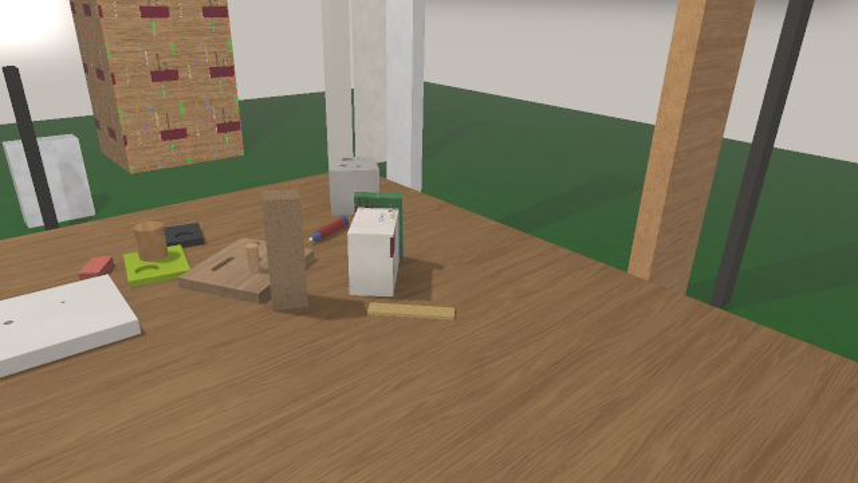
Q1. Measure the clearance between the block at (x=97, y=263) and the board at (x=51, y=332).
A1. about 2.2 cm

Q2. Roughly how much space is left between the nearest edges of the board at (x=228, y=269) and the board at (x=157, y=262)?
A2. about 0.7 cm

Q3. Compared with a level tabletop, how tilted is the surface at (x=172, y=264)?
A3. about 1 degree

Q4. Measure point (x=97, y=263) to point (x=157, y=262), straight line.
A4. about 7.4 cm

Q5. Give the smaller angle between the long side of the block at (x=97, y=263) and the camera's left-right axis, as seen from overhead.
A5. about 81 degrees

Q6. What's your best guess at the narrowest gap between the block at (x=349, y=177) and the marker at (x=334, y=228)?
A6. about 4.4 cm

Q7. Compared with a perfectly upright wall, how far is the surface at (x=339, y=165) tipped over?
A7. about 88 degrees

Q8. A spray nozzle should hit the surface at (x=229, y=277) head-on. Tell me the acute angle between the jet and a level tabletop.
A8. about 90 degrees

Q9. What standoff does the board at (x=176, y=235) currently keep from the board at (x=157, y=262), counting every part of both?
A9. about 0.9 cm

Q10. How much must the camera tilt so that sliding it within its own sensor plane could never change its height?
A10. about 66 degrees

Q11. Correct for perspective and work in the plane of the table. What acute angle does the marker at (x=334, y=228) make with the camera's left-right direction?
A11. about 62 degrees

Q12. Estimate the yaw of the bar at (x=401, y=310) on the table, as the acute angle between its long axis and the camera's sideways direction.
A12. about 4 degrees

